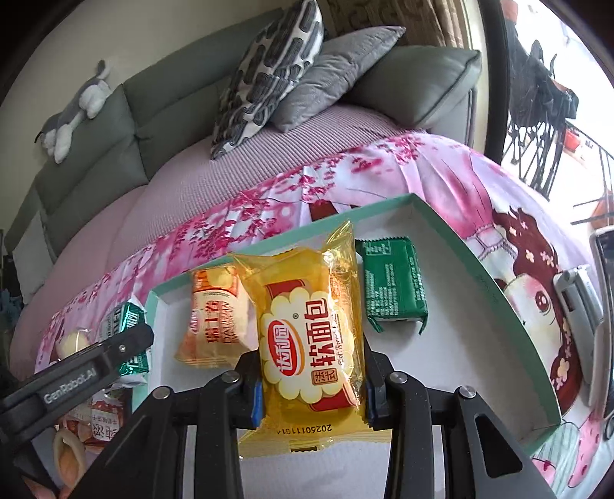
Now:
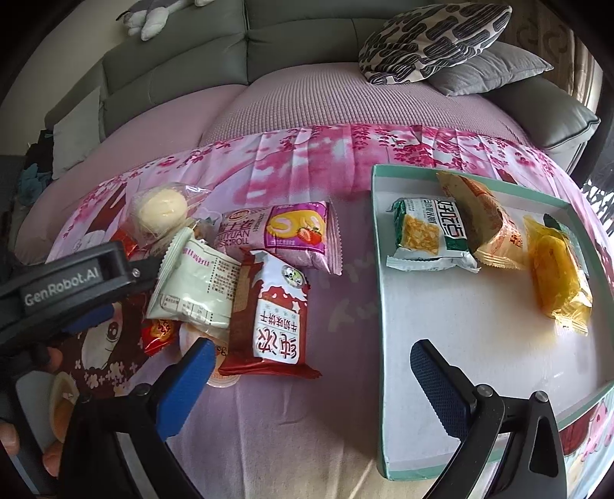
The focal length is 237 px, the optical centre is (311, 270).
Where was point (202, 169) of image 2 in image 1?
[95, 306]
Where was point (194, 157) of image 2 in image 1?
[94, 292]
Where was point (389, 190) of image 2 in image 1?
[174, 301]
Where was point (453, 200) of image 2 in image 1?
hidden
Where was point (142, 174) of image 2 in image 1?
[71, 310]
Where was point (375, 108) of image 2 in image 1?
[206, 193]
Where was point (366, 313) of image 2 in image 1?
hidden
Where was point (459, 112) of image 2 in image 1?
[294, 147]
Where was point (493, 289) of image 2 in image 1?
hidden
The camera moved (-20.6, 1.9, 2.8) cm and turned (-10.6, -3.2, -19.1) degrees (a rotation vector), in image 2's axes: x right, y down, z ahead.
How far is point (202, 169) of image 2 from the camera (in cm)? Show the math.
In image 1: (95, 306)
Lens distortion: too large to triangulate
Depth ≈ 26.9 cm
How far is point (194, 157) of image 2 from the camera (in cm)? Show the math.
In image 1: (94, 292)
Lens distortion: too large to triangulate
Depth ≈ 29.3 cm
